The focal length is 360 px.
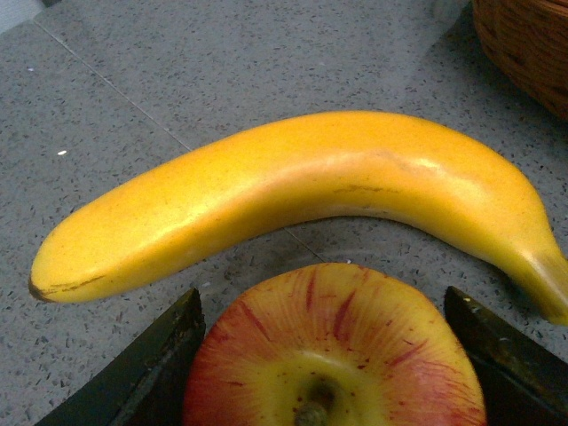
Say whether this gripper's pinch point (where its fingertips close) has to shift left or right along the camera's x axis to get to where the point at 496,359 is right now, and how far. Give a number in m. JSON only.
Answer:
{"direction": "right", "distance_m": 0.036}

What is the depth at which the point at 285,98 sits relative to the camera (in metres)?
0.188

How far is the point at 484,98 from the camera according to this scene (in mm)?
179

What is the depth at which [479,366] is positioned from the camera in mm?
79

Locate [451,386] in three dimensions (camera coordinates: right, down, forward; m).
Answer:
(0.032, 0.032, 0.067)

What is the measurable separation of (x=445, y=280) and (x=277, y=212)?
72 millimetres

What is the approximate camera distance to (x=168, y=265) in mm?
130

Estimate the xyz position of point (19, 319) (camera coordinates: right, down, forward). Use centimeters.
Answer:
(-10.8, 4.1, 14.3)

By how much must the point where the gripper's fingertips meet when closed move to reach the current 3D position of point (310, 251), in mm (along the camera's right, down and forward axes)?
(2, -7, 46)

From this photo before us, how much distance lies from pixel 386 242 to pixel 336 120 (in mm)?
55

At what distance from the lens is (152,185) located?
12.4 cm

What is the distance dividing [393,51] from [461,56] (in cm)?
3.7

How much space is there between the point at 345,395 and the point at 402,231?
93 mm

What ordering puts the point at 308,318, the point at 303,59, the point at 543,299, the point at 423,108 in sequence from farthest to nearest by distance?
the point at 303,59, the point at 423,108, the point at 543,299, the point at 308,318

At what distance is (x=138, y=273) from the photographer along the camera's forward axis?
0.412 feet

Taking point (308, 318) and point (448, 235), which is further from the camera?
point (448, 235)

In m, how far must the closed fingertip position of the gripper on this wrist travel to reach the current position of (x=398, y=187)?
0.048

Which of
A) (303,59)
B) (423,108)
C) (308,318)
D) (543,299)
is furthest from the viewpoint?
(303,59)

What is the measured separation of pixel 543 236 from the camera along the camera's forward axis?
11.4 centimetres

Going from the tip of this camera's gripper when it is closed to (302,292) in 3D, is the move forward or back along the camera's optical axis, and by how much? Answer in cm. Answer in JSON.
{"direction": "back", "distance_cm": 2.3}

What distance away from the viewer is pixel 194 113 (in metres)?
0.189

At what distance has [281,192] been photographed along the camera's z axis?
0.403ft

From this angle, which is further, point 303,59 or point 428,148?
point 303,59

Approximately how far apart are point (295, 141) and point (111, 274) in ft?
0.257

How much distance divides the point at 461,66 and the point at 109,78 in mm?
200

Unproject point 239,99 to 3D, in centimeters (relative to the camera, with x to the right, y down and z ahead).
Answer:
(-2.4, -6.4, 19.1)
